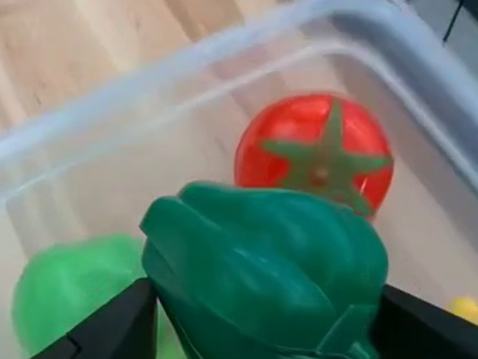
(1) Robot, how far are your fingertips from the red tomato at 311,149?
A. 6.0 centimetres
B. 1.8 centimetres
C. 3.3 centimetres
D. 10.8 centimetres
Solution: A.
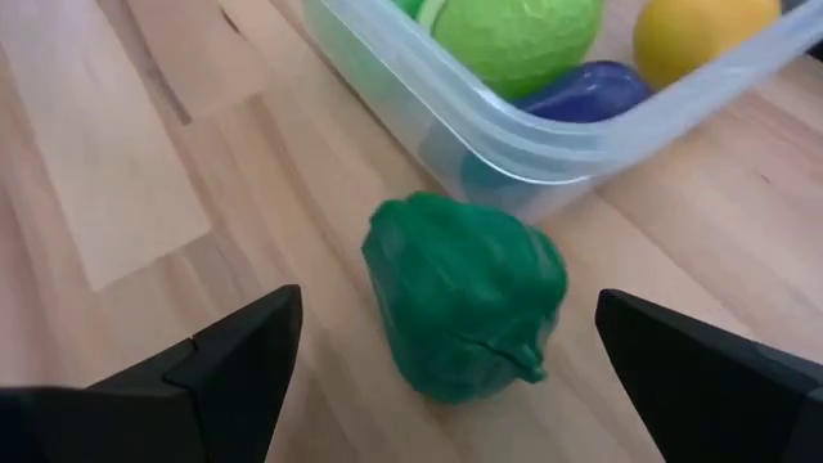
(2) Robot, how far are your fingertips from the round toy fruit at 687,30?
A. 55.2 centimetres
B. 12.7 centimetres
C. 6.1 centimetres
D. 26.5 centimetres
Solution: B.
